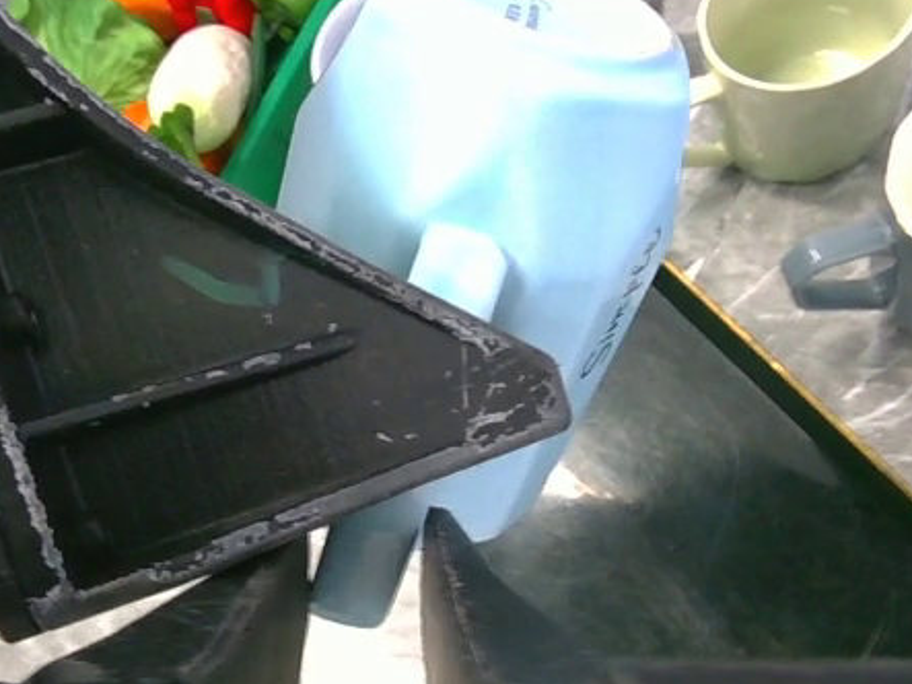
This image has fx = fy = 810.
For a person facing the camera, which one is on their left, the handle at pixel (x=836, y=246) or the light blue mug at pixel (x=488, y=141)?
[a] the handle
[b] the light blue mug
a
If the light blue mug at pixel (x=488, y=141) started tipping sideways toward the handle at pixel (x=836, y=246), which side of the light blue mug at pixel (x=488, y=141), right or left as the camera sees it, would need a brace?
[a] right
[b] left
a
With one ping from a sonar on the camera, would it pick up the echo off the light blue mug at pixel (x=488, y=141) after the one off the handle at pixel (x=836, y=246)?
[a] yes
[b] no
b
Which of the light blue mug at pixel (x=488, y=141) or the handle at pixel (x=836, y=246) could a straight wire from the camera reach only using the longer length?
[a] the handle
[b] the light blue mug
a
